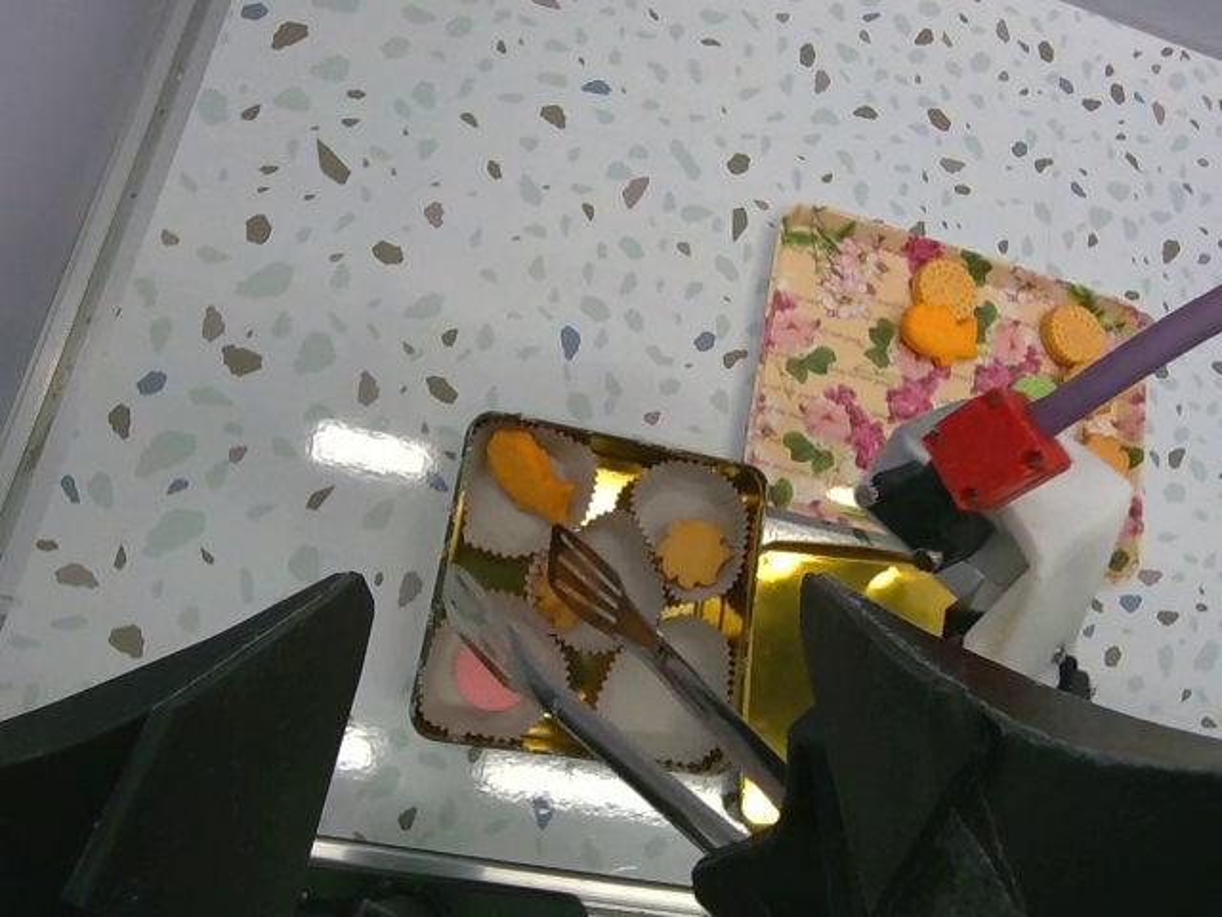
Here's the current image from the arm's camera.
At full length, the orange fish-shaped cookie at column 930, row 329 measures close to 5.7 centimeters.
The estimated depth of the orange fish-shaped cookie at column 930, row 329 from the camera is 50.3 centimeters.
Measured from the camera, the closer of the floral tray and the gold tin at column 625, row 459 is the gold tin.
